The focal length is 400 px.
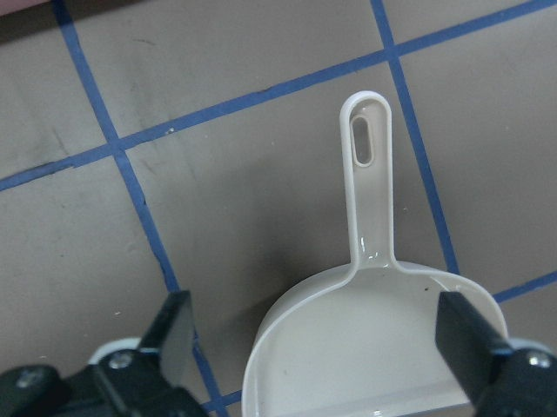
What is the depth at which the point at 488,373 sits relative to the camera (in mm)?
107

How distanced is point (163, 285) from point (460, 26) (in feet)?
1.09

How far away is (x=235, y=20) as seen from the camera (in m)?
0.33

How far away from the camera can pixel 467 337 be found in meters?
0.12

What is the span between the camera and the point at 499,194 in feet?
1.17

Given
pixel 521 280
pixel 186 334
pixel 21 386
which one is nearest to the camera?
pixel 21 386

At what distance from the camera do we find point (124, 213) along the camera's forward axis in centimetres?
32.8

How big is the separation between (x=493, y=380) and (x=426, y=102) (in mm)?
281

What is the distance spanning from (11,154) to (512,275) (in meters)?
0.44

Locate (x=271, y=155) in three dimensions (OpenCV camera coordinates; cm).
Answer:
(-0.9, -4.4, 33.5)

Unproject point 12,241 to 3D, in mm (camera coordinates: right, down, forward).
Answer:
(-218, 27, 324)

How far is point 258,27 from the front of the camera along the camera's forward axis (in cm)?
32.6

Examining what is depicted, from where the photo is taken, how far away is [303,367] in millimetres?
350

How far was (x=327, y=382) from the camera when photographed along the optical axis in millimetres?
352

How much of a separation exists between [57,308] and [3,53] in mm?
207

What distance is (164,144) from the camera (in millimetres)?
326

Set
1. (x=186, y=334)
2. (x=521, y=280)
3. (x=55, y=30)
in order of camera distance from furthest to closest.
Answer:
1. (x=521, y=280)
2. (x=55, y=30)
3. (x=186, y=334)

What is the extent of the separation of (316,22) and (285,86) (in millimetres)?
58

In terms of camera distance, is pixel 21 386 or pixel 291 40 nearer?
pixel 21 386

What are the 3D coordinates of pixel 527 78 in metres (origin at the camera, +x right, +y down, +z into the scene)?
(0.215, -0.113, 0.351)

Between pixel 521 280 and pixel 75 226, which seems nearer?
pixel 75 226

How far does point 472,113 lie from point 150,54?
10.79 inches
